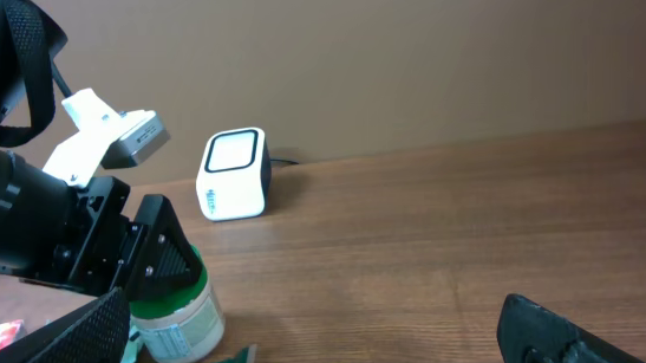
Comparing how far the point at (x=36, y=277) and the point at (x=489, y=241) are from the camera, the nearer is the point at (x=36, y=277).
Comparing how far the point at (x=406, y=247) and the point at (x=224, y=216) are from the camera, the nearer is the point at (x=406, y=247).
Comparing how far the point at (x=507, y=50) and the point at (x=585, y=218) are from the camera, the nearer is the point at (x=585, y=218).
